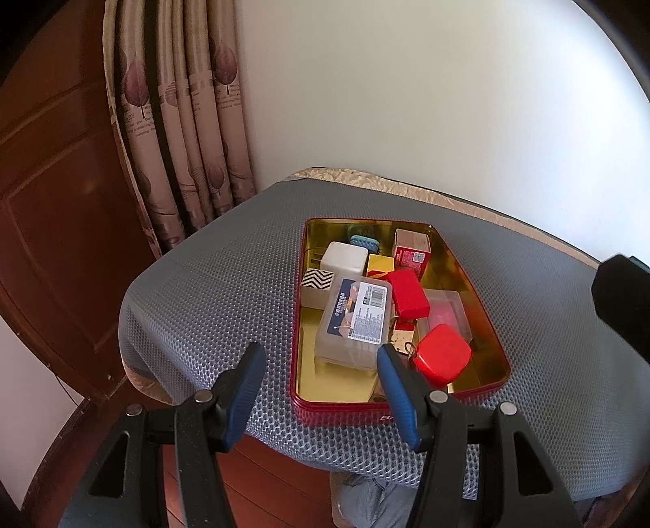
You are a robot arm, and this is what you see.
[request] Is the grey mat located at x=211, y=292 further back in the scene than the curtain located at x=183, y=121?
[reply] Nope.
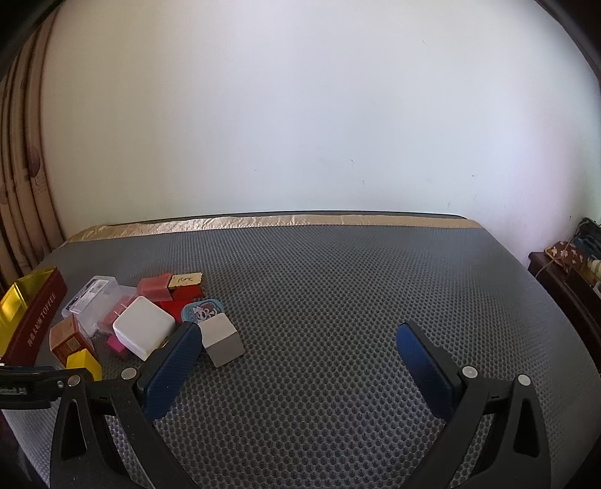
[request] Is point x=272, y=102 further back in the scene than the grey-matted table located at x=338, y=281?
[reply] Yep.
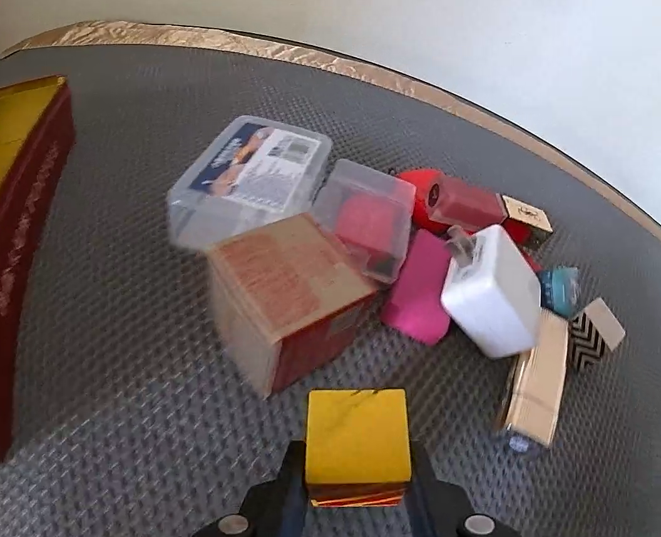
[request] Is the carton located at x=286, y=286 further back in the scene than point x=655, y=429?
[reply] Nope.
